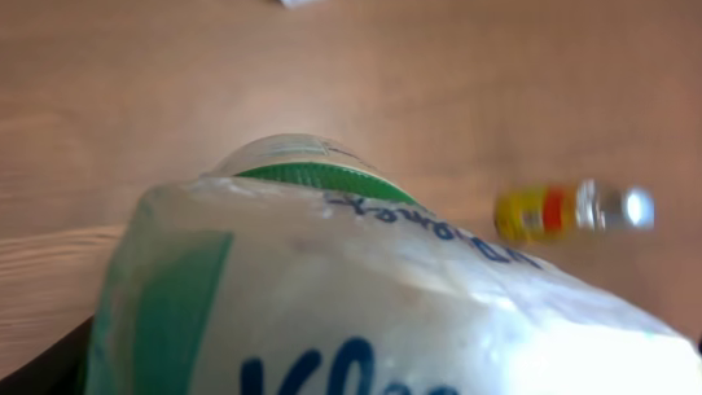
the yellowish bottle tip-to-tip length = 0.162 metres
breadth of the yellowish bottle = 0.045 metres
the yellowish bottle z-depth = 0.435 metres
